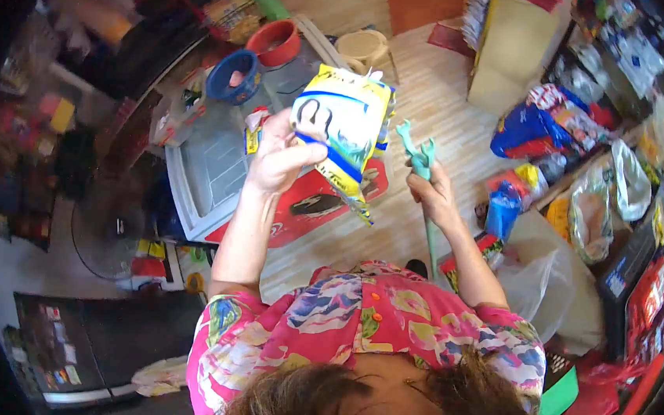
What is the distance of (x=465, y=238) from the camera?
0.323 meters

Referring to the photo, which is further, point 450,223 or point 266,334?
point 450,223

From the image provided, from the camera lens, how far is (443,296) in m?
0.296

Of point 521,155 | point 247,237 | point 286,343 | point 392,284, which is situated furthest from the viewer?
point 521,155

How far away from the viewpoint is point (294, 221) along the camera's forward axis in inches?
39.85

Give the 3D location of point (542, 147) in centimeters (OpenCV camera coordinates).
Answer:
(102.9, -29.4, 81.2)

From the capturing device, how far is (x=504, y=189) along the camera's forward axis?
0.747 metres

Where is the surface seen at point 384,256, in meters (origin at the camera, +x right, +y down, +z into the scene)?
(0.323, 0.305, 1.454)

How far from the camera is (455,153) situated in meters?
1.265

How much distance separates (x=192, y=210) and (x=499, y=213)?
45.87 inches

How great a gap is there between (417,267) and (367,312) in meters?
1.011

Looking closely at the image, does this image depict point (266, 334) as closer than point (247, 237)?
Yes

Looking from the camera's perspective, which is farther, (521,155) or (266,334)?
(521,155)

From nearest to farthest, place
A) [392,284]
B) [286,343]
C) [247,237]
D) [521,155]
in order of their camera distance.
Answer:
[286,343]
[247,237]
[392,284]
[521,155]

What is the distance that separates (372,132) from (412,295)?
22.7 centimetres

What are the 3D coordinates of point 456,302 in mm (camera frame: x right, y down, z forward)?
(171, 132, 282)

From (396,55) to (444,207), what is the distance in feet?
5.447

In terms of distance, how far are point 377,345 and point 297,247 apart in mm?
1184

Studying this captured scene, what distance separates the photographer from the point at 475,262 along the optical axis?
325 millimetres

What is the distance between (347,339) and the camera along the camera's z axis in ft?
0.730

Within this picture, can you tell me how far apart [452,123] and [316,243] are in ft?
3.656

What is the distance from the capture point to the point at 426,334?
0.227m

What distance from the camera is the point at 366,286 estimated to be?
318 millimetres
